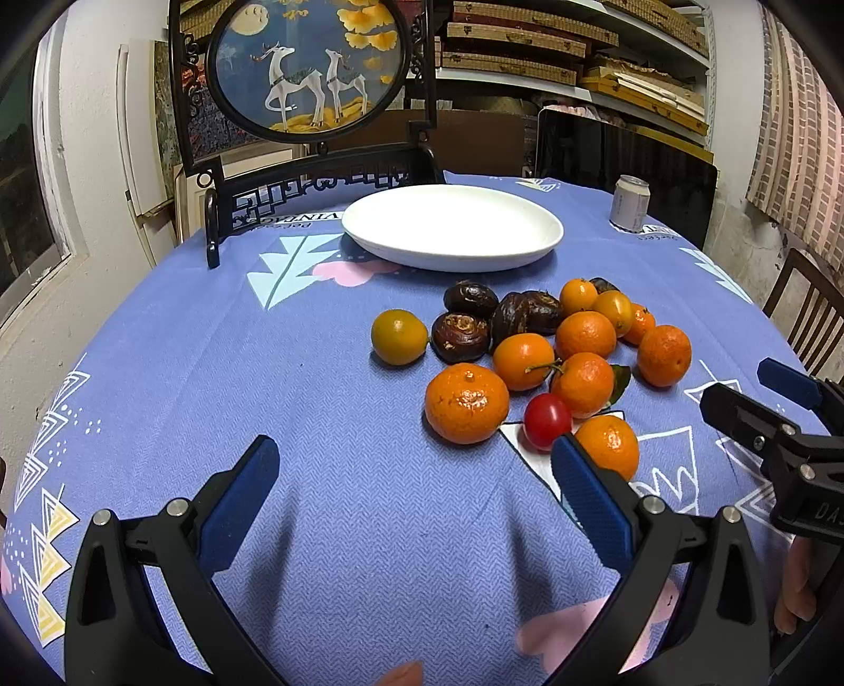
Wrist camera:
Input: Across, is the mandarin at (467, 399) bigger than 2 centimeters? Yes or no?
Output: Yes
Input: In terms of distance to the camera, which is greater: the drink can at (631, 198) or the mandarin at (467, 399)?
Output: The drink can
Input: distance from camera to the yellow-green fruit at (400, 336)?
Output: Approximately 20.1 centimeters
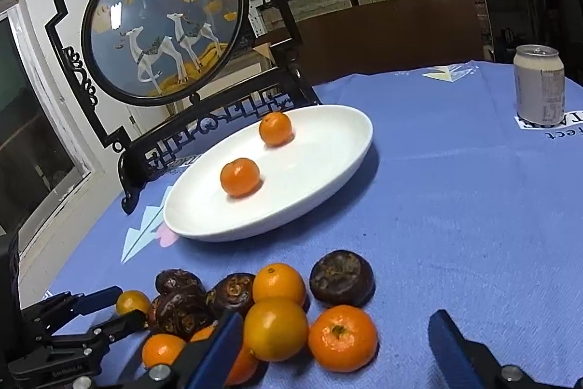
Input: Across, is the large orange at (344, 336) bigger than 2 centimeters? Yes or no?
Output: Yes
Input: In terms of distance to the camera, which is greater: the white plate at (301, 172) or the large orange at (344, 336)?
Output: The white plate
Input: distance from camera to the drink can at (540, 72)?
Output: Approximately 22.7 centimeters
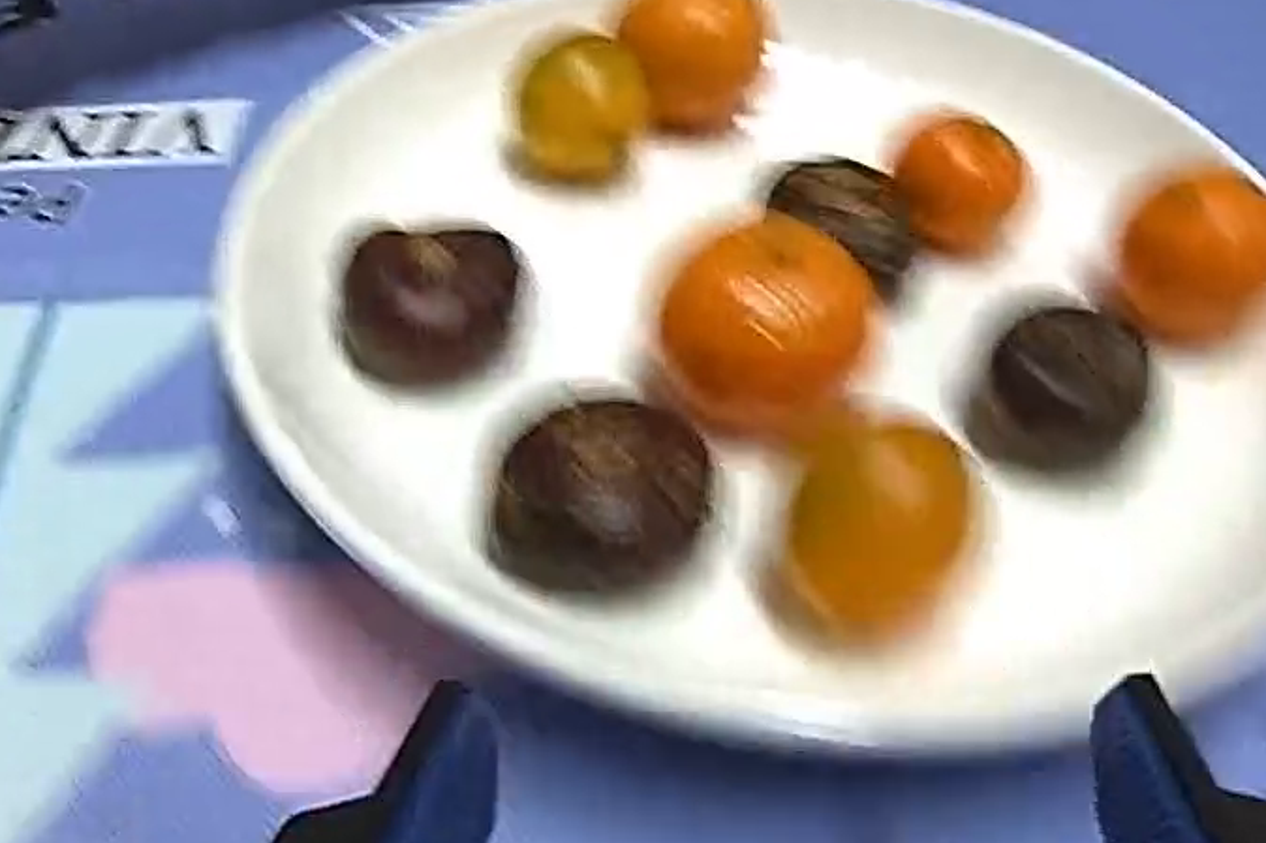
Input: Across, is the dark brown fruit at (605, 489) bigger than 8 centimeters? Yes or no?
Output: No
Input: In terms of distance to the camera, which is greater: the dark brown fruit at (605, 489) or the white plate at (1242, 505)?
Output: The white plate
